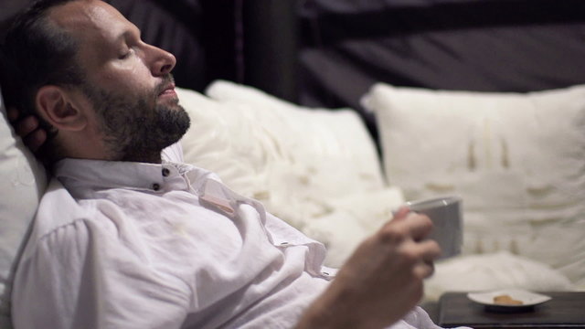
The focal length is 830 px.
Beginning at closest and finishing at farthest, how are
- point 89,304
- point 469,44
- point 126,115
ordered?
point 89,304, point 126,115, point 469,44

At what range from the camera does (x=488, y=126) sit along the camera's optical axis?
8.11 feet

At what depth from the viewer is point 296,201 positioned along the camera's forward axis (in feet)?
6.51

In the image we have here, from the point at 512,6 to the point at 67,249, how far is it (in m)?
2.13

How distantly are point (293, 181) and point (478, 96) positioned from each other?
840 millimetres

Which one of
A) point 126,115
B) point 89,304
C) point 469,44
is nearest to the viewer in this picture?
point 89,304

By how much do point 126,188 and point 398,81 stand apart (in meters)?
1.82

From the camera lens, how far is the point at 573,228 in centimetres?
236

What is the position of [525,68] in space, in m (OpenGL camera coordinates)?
(0.79, 0.33, -2.80)

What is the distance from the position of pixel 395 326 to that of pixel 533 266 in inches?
42.5

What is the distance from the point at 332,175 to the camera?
2.27 m

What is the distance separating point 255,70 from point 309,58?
0.26 metres

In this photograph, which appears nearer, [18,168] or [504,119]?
[18,168]

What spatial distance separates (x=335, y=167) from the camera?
7.59 ft

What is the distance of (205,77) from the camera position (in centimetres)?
282

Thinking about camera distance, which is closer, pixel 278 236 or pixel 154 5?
pixel 278 236

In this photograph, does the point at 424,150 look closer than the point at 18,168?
No

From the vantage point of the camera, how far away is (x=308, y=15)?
3.00 m

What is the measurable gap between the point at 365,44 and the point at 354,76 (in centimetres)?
12

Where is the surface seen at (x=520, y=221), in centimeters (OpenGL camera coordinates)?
(66, -16, -240)

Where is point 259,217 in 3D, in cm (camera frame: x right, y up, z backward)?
(-5, -8, -130)

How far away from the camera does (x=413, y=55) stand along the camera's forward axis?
2912 millimetres

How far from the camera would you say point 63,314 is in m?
1.05
